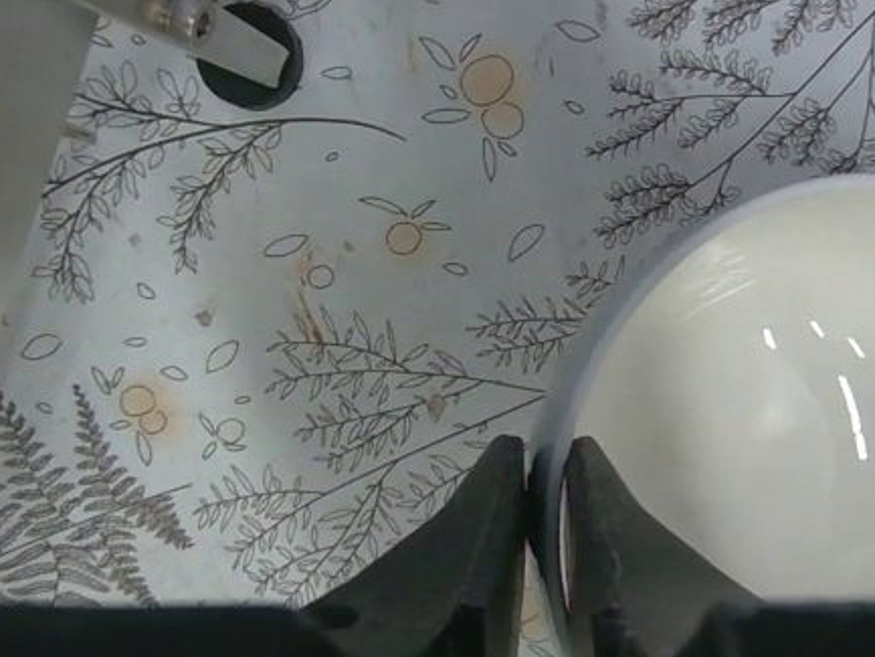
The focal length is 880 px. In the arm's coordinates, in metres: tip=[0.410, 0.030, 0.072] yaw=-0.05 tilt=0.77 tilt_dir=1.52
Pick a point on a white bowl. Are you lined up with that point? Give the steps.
White bowl: pixel (847, 395)
Where the gripper would land, going straight down: (548, 394)
Offset right in the image ≈ 0.061 m
Offset up in the image ≈ 0.006 m
Image right, in the arm's axes = (cos(yaw), sin(yaw)) = (cos(-0.05), sin(-0.05)) = (0.999, -0.050)
Image up, in the arm's axes = (-sin(yaw), cos(yaw)) = (0.050, 0.999)
Move = offset right × image right + offset up × image up = 0.061 × (0.999, -0.050) + 0.006 × (0.050, 0.999) = (0.061, 0.003) m
Goal = tip + move = (0.410, 0.030) + (0.061, 0.003) = (0.471, 0.033) m
Distance to move = √(0.061² + 0.003²) = 0.061 m
Lined up (within 0.02 m)? 0.061 ≥ 0.02, so no
